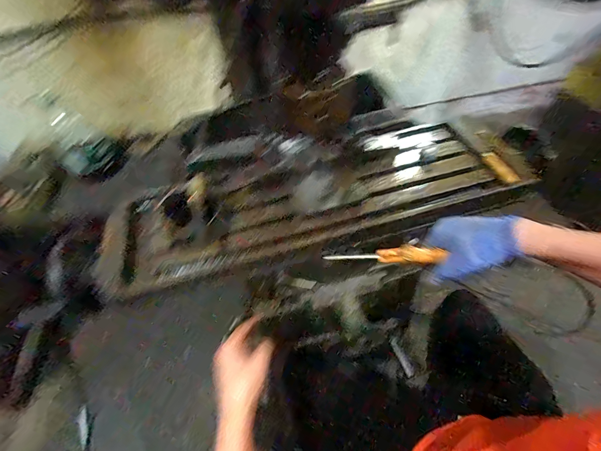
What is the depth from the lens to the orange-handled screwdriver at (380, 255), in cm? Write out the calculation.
Edge pixels: (324, 256), (445, 259)
True span across the view ≈ 16.6 cm
Span in pixels = √((445 - 324)² + (259 - 256)²) = 121 px
Focal length ≈ 310 px
Depth = focal length · true span / span in pixels = 310 · 16.6 / 121 = 42.5 cm
